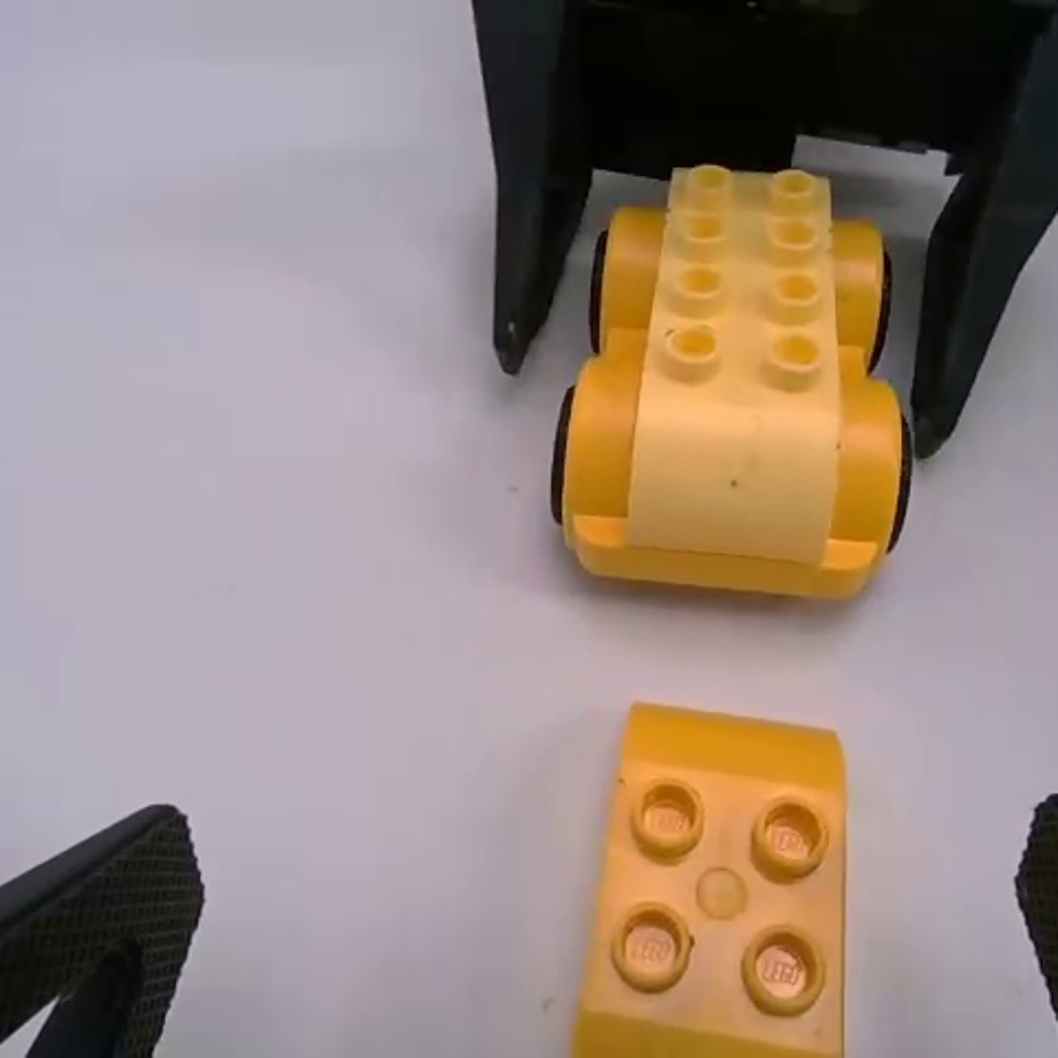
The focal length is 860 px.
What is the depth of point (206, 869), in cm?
13.2
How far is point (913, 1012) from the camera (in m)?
0.121
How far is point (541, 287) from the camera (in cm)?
18.2
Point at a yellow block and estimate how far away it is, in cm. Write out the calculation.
Position in the image: (717, 926)
Edges: (602, 881), (842, 884)
Span in the image = √((842 − 602)² + (884 − 881)²) = 240 px
True span ≈ 3.1 cm
Depth = focal length × true span / span in the image = 860 × 3.1 / 240 = 11.1 cm
